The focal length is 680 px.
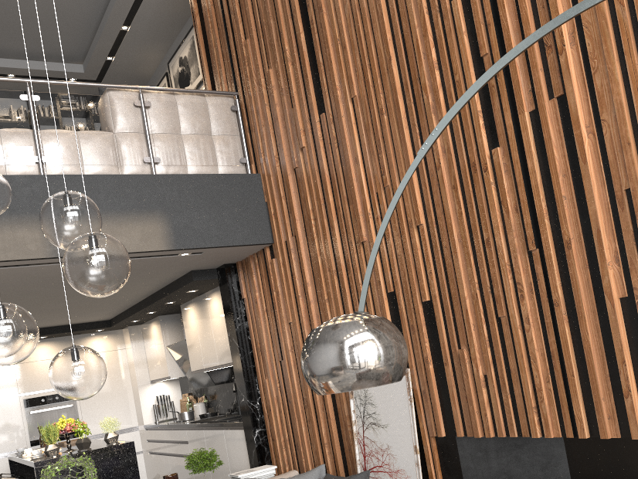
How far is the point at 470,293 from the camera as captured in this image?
380 centimetres

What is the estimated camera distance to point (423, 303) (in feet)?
13.6

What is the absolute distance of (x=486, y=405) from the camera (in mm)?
3693

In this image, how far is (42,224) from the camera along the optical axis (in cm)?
270

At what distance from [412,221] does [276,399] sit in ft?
8.19

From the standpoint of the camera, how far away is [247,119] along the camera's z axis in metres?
6.06

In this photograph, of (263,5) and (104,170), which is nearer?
(104,170)

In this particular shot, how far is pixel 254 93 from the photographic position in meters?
5.86

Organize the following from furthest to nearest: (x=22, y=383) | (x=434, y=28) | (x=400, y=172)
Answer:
(x=22, y=383)
(x=400, y=172)
(x=434, y=28)

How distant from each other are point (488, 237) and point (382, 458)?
1.76m

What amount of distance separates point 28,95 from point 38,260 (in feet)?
4.00

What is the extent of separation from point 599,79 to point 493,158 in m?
0.67

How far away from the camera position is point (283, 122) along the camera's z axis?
551cm

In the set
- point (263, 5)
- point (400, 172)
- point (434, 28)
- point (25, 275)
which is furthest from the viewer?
point (263, 5)

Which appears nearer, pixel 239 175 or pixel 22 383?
pixel 239 175

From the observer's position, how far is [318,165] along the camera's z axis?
5.12m

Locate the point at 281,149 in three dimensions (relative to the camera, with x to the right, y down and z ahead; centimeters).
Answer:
(-29, -70, 550)

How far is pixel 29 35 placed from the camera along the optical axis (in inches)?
330

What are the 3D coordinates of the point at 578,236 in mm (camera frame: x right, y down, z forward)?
(1211, -10, 3184)

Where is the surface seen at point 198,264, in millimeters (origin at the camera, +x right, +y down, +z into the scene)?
(-1085, 230, 6151)

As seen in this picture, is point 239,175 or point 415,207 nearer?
point 415,207

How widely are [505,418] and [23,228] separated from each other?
347 centimetres

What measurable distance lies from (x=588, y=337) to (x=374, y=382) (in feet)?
5.52
